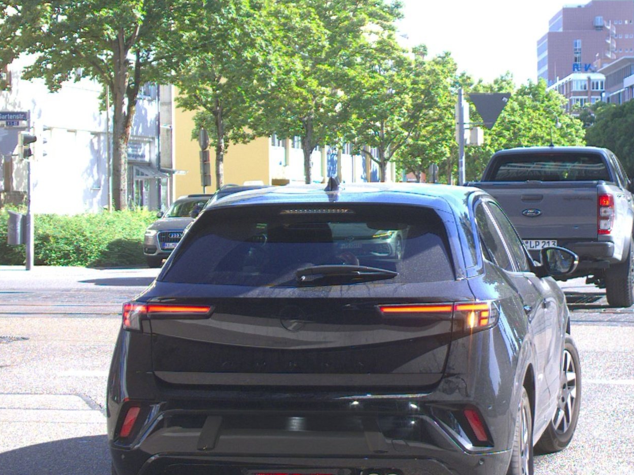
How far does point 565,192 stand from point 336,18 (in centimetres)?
4866

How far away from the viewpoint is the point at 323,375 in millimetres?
6735

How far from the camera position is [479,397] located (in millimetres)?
6694

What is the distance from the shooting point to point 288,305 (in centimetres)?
683

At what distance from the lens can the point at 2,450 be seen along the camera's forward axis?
10343 mm

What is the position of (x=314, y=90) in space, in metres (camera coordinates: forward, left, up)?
(58.00, 0.06, 4.84)

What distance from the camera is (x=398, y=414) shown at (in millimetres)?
6705

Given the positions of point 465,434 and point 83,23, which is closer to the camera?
point 465,434

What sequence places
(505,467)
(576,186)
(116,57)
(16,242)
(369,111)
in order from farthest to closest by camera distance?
(369,111), (116,57), (16,242), (576,186), (505,467)

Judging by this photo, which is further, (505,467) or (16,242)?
(16,242)

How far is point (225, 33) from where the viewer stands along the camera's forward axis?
160ft

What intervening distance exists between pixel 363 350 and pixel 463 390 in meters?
0.42

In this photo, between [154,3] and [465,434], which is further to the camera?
[154,3]

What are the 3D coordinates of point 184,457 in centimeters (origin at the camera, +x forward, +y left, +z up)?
(678, 51, -84)

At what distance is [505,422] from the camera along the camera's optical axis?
22.1 feet

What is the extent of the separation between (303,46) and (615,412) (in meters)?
44.0

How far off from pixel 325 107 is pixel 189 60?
11046mm

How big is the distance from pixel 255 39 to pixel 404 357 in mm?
41126

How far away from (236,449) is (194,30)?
42.4 m

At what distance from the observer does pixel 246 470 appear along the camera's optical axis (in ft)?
22.3

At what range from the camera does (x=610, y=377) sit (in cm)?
1316

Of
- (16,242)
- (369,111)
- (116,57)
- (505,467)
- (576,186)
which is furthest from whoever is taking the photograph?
(369,111)

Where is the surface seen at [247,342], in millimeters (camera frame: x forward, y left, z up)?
(6814, 270, -407)
